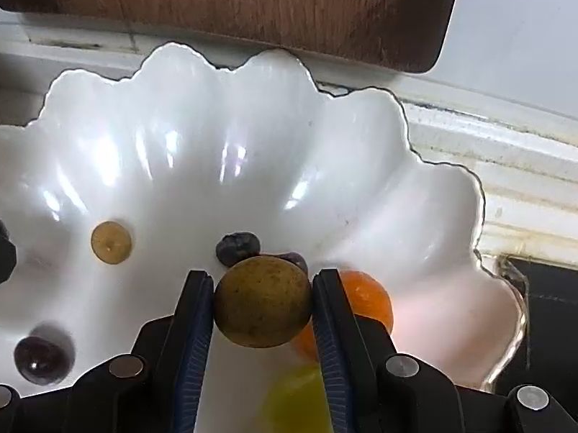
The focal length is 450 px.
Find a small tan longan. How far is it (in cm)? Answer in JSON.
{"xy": [112, 242], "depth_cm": 22.1}
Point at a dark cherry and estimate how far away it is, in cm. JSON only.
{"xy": [44, 361], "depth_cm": 17.7}
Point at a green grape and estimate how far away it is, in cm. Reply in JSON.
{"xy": [303, 421], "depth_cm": 14.5}
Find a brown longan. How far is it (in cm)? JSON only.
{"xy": [263, 300], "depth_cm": 10.9}
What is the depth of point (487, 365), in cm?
14.2
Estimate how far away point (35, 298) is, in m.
0.21
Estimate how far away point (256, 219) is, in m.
0.25
